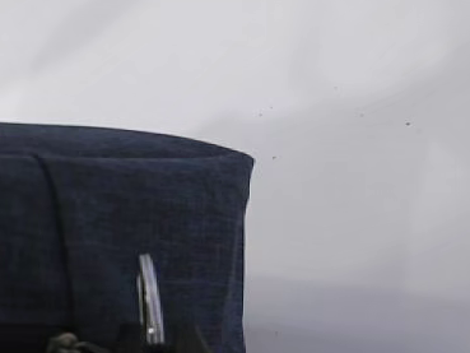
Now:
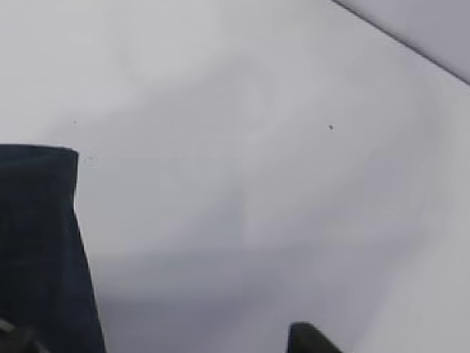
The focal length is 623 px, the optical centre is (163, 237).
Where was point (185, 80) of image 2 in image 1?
[367, 76]
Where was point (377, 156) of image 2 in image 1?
out of view
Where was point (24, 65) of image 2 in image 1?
[180, 45]
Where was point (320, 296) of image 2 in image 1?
out of view
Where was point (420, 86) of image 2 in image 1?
out of view
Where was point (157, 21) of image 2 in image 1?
[340, 8]
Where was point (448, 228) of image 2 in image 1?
out of view
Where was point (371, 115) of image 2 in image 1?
out of view
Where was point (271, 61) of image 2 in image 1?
out of view
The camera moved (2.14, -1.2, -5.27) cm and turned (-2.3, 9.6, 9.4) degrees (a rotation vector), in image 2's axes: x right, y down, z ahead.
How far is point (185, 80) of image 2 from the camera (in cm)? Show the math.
Match in image 1: (367, 76)
Lens distortion: small
Without the rotation = (367, 76) rotated by (2.3, -9.6, -9.4) degrees = (229, 33)
Shift in y = 33 - 80 = -47 px
Pixels from centre = 33 - 237 = -204 px
Depth = (focal length * move down - pixels from centre * move ahead) / shift = (623 * (-1.2) - (-204) * (-5.27)) / (-47) = (-747.6 - 1075.08) / (-47) = -1822.68 / (-47) = 38.8 cm
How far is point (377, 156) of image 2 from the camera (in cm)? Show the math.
Match in image 1: out of view, so can't triangulate
Estimated depth ~ 32.4 cm
